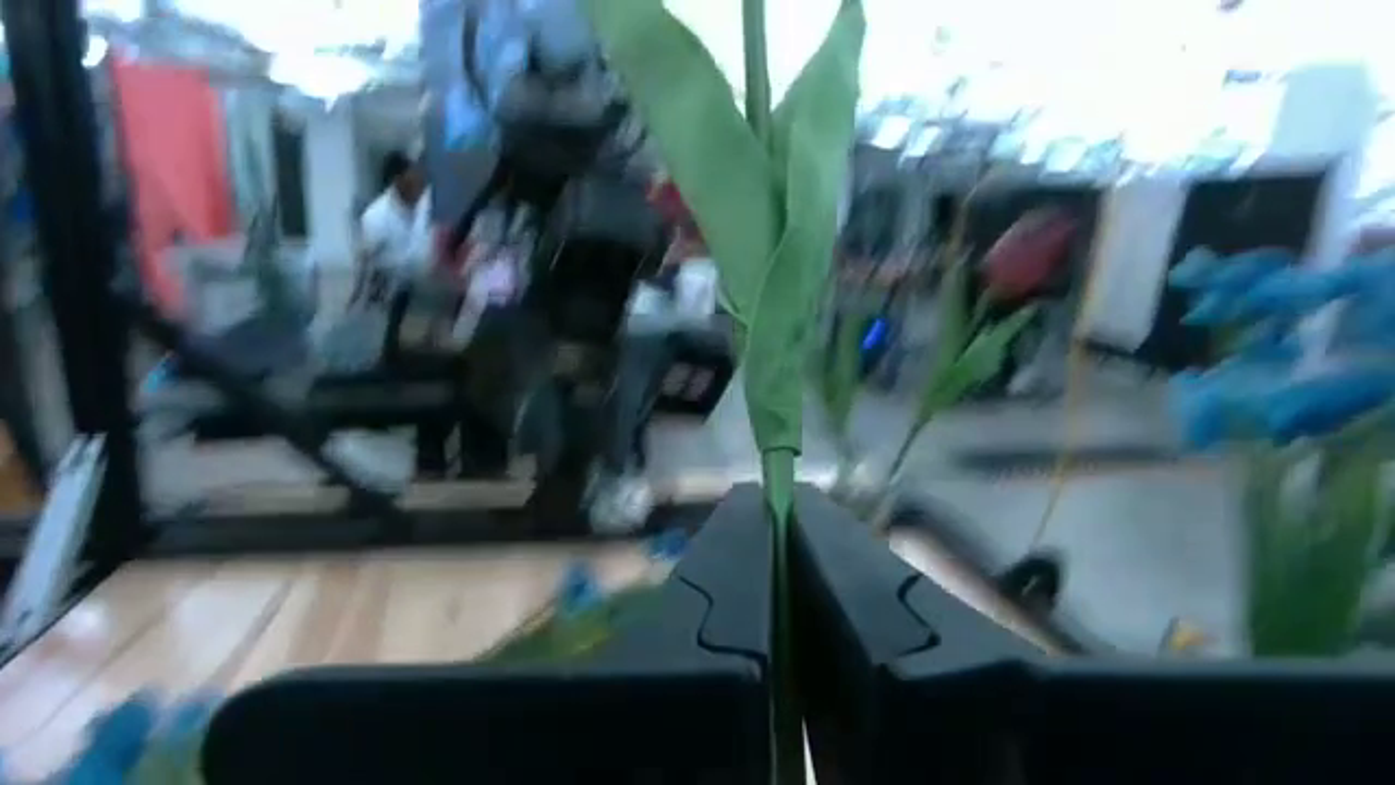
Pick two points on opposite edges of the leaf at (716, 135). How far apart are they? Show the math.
Real span ≈ 1.4 cm
Edges: (666, 161), (744, 122)
Span in the image = √((744 - 666)² + (161 - 122)²) = 87 px
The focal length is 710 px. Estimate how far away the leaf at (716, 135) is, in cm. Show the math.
Distance = focal length · real span / span in the image = 710 · 1.4 / 87 = 11.4 cm
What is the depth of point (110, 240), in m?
0.56
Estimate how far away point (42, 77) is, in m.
0.51
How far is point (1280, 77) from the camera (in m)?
4.36
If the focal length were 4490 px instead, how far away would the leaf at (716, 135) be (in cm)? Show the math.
Distance = focal length · real span / span in the image = 4490 · 1.4 / 87 = 72.3 cm
